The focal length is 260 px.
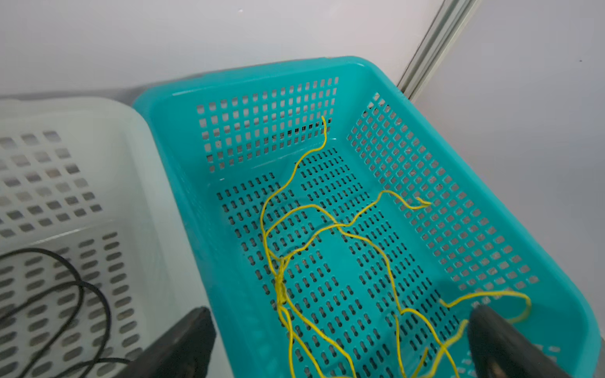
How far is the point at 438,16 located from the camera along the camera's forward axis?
385 millimetres

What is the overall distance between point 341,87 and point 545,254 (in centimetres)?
26.2

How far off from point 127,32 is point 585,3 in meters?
0.477

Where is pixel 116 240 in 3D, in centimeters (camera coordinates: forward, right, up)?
(24.7, -15.3, -4.0)

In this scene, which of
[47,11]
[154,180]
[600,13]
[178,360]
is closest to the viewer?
[178,360]

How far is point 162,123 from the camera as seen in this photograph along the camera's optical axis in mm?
233

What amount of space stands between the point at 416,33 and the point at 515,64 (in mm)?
160

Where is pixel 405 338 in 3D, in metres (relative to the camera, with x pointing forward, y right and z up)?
(0.257, 0.103, -0.137)

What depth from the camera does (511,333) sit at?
73mm

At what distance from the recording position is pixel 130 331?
21.9 centimetres

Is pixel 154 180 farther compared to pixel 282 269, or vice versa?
pixel 282 269

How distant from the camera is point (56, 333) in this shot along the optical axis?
21.4 centimetres

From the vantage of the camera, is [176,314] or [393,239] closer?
[176,314]

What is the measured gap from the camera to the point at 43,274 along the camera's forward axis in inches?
9.02

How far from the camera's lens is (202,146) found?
0.272m

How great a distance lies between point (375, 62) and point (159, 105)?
1.111 feet

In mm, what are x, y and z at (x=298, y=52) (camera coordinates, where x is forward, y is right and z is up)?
(336, -3, 165)

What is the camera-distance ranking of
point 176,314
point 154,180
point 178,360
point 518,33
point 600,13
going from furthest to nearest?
point 518,33 > point 600,13 > point 154,180 > point 176,314 > point 178,360

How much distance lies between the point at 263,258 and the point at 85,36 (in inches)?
8.79

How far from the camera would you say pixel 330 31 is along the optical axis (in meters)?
0.336

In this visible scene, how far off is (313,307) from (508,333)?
0.661 feet

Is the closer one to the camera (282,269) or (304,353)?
(304,353)

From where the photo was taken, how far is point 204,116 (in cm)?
25.1
